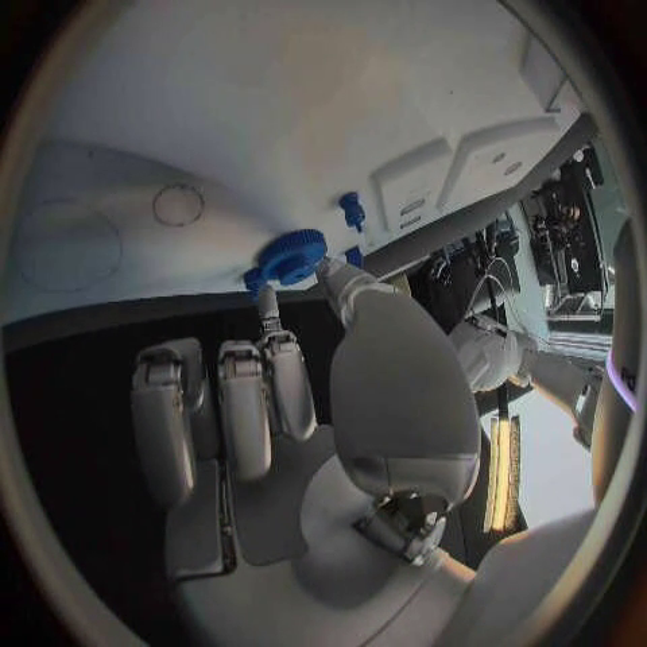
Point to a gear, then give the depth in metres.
x=287, y=258, 0.143 metres
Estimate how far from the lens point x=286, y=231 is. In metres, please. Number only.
0.124
